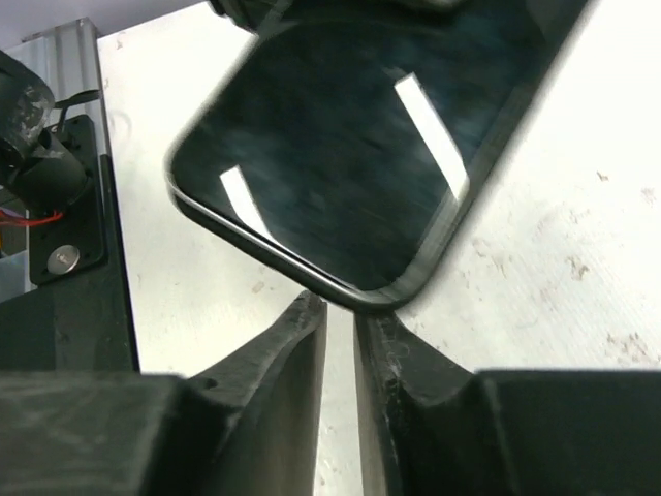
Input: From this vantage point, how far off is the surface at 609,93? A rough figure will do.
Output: The depth is 42 cm.
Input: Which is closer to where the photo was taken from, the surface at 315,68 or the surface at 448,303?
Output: I'd say the surface at 315,68.
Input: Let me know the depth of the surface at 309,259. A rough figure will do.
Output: 10 cm from the camera.
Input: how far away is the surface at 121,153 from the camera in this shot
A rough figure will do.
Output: 48 cm from the camera.
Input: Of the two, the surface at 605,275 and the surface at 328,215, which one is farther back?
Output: The surface at 605,275 is the farther one.
